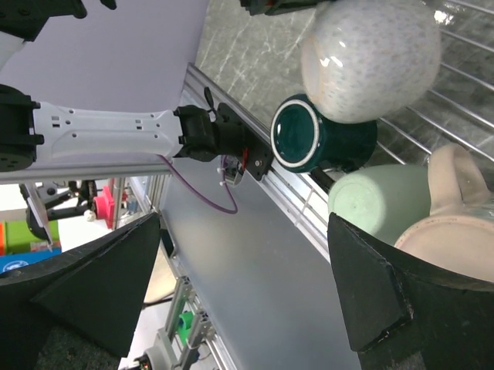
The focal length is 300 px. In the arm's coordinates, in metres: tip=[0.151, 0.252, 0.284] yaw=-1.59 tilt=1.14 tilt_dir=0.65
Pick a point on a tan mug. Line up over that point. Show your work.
Tan mug: at (453, 239)
Where the gripper would land: (381, 200)
Error right in the image ≈ 0.060 m
Error up in the image ≈ -0.011 m
Image right, in the arm's axes = (cos(yaw), sin(yaw)) = (cos(-1.59), sin(-1.59)) = (-0.019, -1.000)
Image up, in the arm's axes = (-sin(yaw), cos(yaw)) = (1.000, -0.019)
Move = error right · image right + error up · image up = 0.060 · (-0.019, -1.000) + (-0.011) · (1.000, -0.019) = (-0.012, -0.060) m
Target = tip + move = (0.151, 0.252) + (-0.012, -0.060) = (0.139, 0.192) m
Distance to move = √((-0.012)² + (-0.060)²) = 0.061 m
Lined up before moving (within 0.02 m)? 0.061 ≥ 0.02, so no
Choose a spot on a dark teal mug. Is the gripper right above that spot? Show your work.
Dark teal mug: at (307, 142)
Where the gripper would land: (381, 200)
Error right in the image ≈ -0.092 m
Error up in the image ≈ 0.047 m
Image right, in the arm's axes = (cos(yaw), sin(yaw)) = (cos(-1.59), sin(-1.59)) = (-0.019, -1.000)
Image up, in the arm's axes = (-sin(yaw), cos(yaw)) = (1.000, -0.019)
Move = error right · image right + error up · image up = -0.092 · (-0.019, -1.000) + 0.047 · (1.000, -0.019) = (0.049, 0.091) m
Target = tip + move = (0.151, 0.252) + (0.049, 0.091) = (0.200, 0.343) m
Distance to move = √(0.049² + 0.091²) = 0.103 m
Lined up (within 0.02 m)? 0.103 ≥ 0.02, so no
